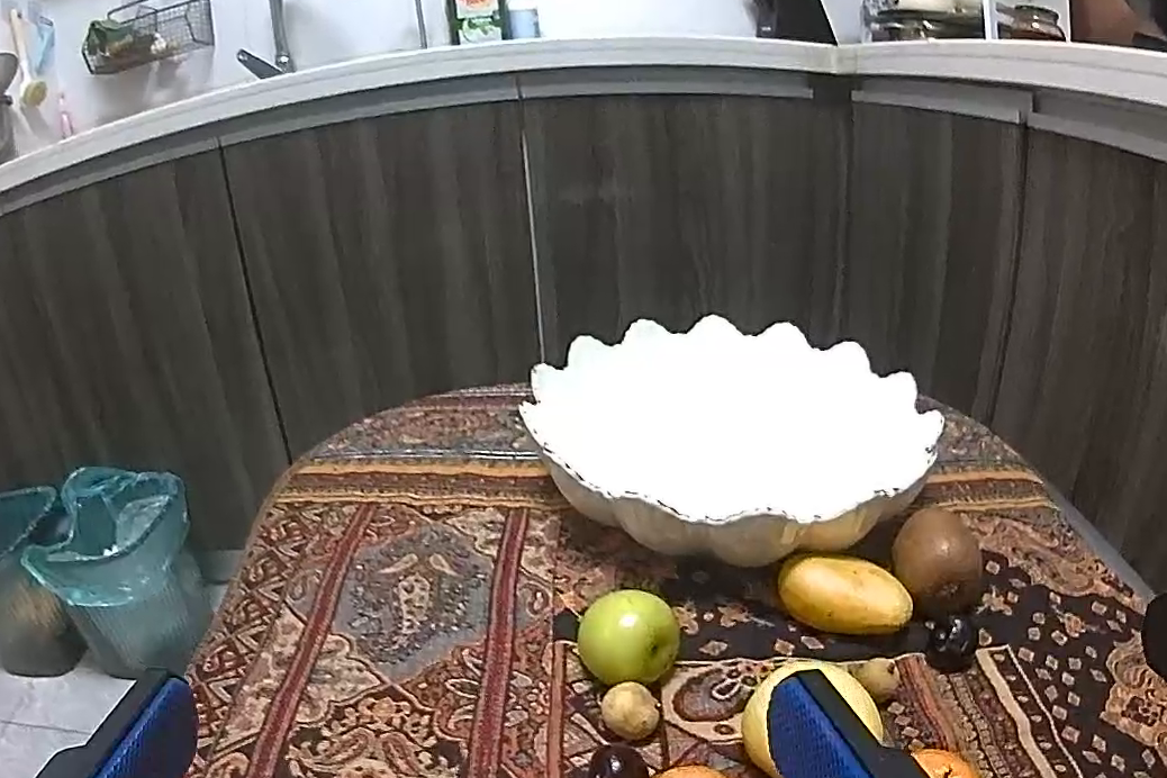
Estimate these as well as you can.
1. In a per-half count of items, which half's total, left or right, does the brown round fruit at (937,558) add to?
right
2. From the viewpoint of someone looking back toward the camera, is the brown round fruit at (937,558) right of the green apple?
no
